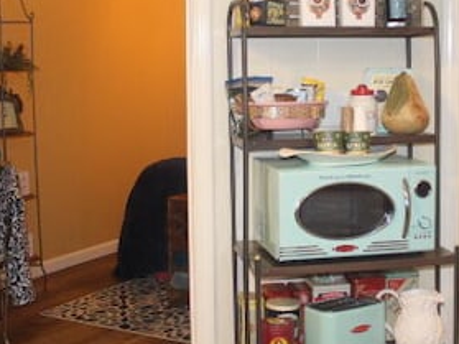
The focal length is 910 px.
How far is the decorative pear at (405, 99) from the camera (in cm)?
271.7
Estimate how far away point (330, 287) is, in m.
2.76
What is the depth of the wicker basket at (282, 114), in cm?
264.1
